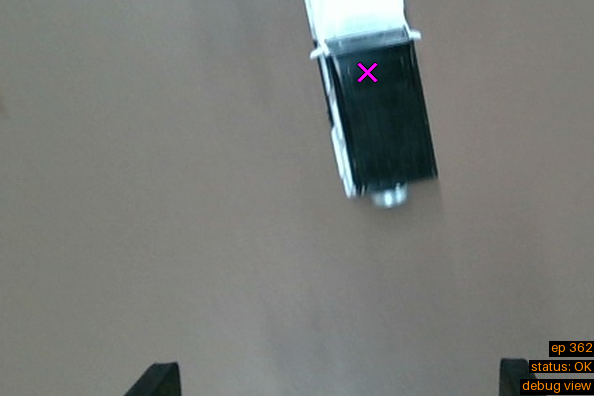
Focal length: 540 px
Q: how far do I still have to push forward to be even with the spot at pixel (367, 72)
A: 108 millimeters.
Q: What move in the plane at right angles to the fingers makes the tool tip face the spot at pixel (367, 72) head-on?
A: Right: 6 millimeters, up: 99 millimeters.
